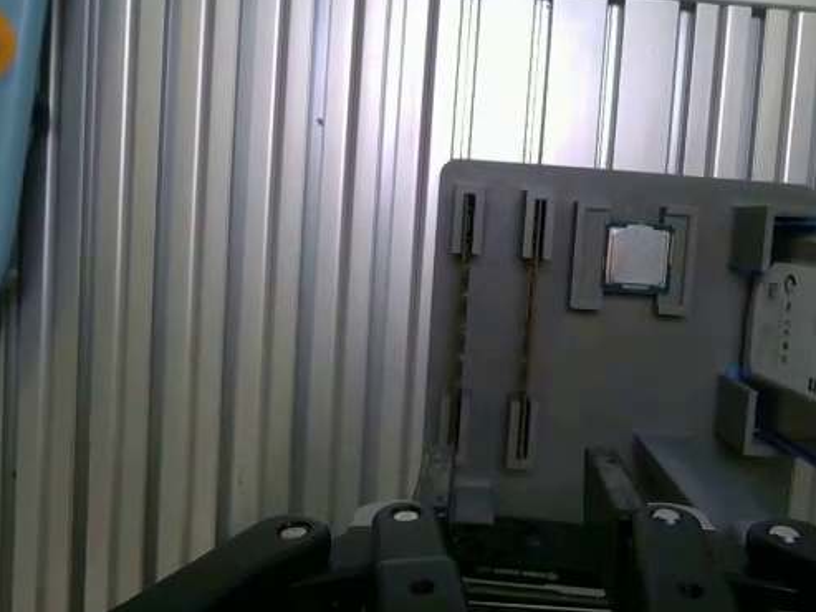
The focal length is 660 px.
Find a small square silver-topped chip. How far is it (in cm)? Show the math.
Position in the image: (636, 247)
Opposite edges: (635, 289), (641, 225)
Size in pixels = sqrt((641 - 635)^2 + (289 - 225)^2) = 64 px
Physical size ≈ 3.4 cm
Depth = focal length * physical size / size in pixels = 660 * 3.4 / 64 = 35.1 cm
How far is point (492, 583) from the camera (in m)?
0.282
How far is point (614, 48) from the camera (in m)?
0.351
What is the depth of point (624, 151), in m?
0.353
